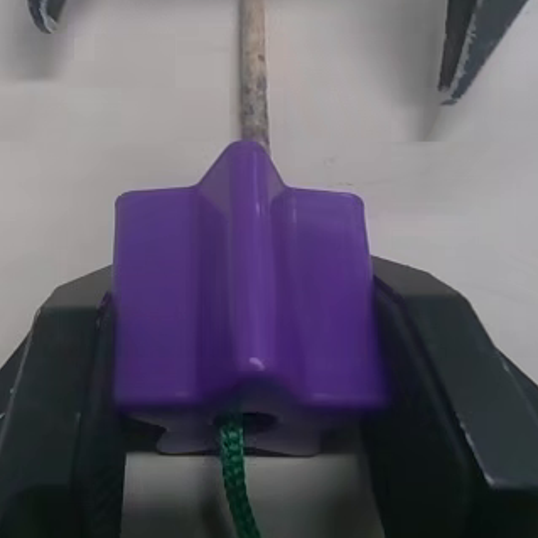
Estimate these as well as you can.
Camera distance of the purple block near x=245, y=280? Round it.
The depth is 7 centimeters.
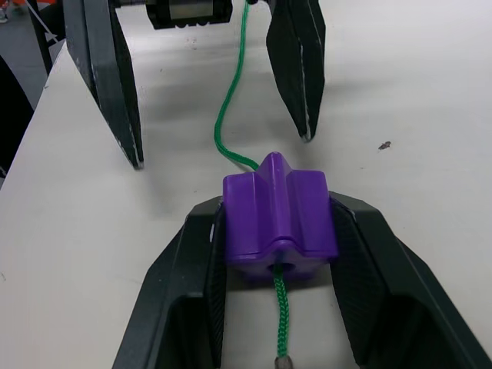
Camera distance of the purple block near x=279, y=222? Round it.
The depth is 7 centimeters.
